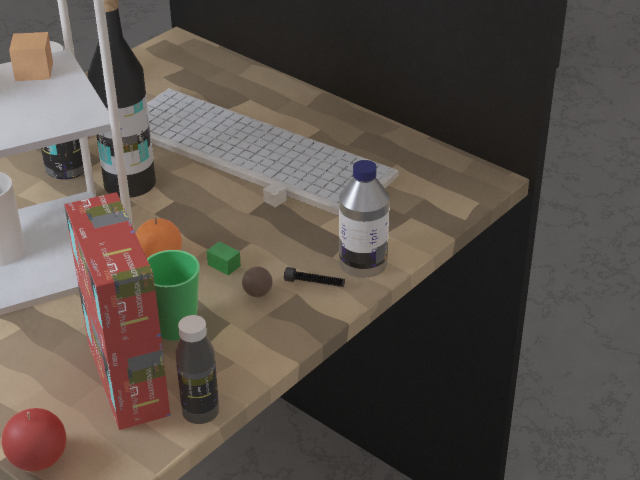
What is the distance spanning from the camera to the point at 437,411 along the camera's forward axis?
7.135 ft

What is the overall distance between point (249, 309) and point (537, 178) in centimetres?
49.7

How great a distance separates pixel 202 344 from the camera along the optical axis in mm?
1315

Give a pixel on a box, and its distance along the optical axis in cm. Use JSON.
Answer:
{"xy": [119, 309], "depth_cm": 126.7}

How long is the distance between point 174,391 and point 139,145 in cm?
42.0

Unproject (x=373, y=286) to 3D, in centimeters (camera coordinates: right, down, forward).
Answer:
(7.0, 6.1, 156.7)

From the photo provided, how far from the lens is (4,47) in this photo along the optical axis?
12.222 feet

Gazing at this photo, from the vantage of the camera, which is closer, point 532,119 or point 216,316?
point 216,316

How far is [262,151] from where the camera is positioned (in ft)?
5.876

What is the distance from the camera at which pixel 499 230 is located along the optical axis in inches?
72.78

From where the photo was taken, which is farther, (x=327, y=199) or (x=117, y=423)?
(x=327, y=199)

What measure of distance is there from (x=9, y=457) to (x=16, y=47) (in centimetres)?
52.0

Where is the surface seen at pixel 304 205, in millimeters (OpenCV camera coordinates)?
(-22, -49, 1711)

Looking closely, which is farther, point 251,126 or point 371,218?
point 251,126

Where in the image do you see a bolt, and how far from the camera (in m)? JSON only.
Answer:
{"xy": [312, 277], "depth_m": 1.563}

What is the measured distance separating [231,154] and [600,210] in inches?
58.96

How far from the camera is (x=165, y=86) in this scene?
6.488ft

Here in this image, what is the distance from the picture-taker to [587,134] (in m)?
3.303

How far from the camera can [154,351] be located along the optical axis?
1.319 meters
